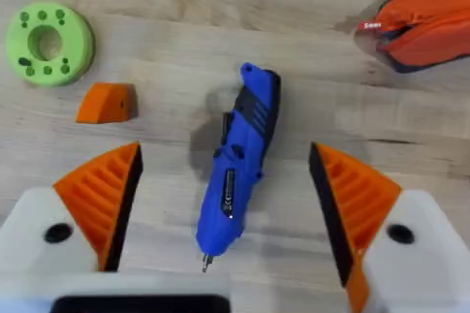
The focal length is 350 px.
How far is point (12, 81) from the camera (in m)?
0.40
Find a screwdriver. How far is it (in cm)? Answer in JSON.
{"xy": [235, 168], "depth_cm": 35.6}
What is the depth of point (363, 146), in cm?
39.2
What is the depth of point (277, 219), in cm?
40.2
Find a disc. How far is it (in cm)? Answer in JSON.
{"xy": [49, 44], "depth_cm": 38.9}
